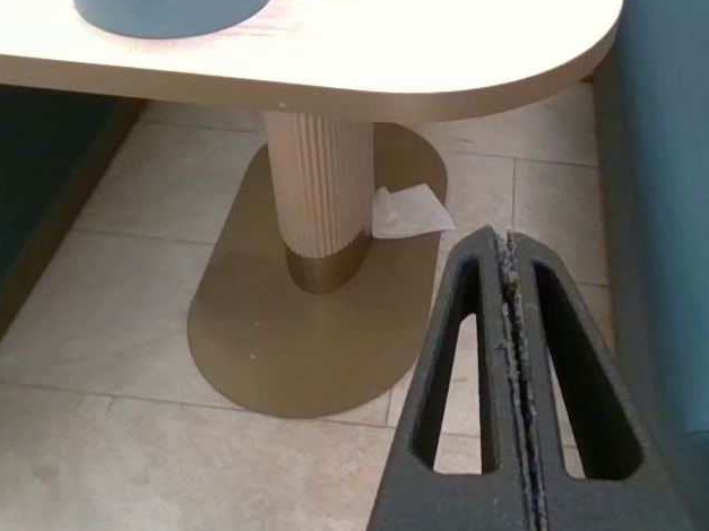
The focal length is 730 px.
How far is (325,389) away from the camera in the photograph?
110.2 centimetres

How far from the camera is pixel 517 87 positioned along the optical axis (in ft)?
1.29

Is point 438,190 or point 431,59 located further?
point 438,190

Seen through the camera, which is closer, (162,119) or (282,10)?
(282,10)

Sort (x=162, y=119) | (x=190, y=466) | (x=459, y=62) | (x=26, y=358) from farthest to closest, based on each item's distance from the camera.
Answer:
1. (x=162, y=119)
2. (x=26, y=358)
3. (x=190, y=466)
4. (x=459, y=62)

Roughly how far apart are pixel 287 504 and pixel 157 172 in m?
0.74

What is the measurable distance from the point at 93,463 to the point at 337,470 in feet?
1.12

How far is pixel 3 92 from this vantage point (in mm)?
1058

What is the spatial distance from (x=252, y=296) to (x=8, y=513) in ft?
1.52

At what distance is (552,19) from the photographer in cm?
42.4

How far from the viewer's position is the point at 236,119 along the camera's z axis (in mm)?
1559

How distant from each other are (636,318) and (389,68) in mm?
533

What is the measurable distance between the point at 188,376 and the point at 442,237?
1.625 feet

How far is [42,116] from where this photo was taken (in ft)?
3.84

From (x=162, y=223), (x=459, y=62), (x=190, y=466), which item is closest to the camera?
(x=459, y=62)

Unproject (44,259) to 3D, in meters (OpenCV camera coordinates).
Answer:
(-0.507, -0.009, 1.257)

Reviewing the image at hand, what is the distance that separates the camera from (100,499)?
101.3 centimetres

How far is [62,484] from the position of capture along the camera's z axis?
1.03 meters

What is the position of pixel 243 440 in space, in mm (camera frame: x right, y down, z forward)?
(-155, 252, 1057)

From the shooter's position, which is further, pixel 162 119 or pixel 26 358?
pixel 162 119

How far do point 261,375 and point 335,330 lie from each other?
0.14 metres

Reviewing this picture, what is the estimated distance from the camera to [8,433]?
1.08 meters

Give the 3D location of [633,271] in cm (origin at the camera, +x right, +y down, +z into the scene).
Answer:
(33.6, 0.7, 83.5)
